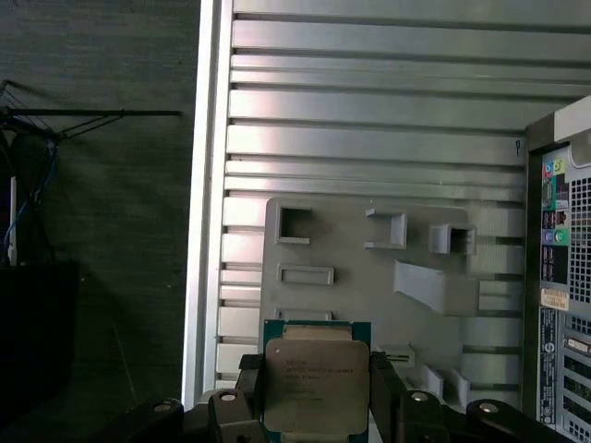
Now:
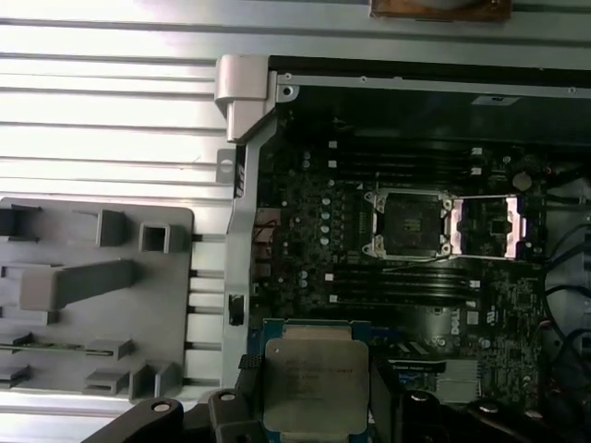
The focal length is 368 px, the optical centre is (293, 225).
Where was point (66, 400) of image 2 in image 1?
hidden
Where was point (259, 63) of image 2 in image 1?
out of view
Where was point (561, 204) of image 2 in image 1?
out of view
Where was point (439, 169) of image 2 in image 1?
out of view
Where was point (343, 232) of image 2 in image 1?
out of view
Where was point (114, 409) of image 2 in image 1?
hidden
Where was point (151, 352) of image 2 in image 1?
[429, 356]
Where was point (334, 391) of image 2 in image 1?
moved
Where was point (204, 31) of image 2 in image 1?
[471, 30]
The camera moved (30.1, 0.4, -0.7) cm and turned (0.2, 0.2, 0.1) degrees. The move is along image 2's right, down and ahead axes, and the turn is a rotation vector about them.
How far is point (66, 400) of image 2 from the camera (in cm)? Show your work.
Same point in image 1: hidden, so can't triangulate
Estimated depth ≈ 40.1 cm
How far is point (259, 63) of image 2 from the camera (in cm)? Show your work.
Same point in image 1: out of view, so can't triangulate
Estimated depth ≈ 23.9 cm
